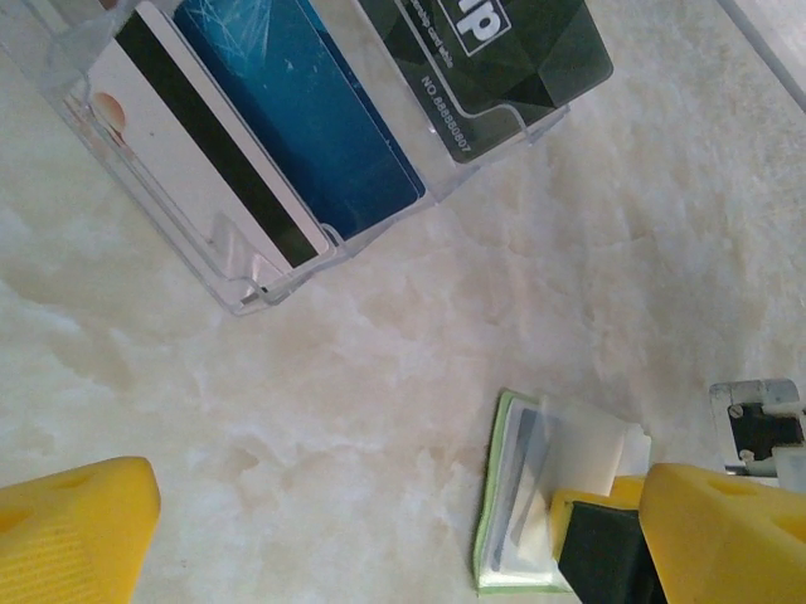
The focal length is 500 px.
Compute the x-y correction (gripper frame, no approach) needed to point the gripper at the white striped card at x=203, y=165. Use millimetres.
Shift 63 millimetres to the left and 43 millimetres up.

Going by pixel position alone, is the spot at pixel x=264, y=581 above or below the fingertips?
The spot at pixel x=264, y=581 appears below the fingertips in the photo.

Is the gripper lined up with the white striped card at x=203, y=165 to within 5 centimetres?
No

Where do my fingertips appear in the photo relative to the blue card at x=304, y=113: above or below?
In the photo, the fingertips are below the blue card at x=304, y=113.

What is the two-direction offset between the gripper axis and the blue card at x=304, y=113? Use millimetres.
To line the gripper up with the blue card at x=304, y=113 in its own frame, it should move 29 millimetres to the left and 59 millimetres up.

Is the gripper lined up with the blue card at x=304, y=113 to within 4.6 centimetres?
No

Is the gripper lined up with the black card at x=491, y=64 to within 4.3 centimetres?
No

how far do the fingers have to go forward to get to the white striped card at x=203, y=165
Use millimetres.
92 millimetres along the approach axis.

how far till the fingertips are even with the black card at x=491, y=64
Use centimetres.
Approx. 9.8 centimetres.

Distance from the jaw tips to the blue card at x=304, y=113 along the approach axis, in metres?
Around 0.090 metres to go.

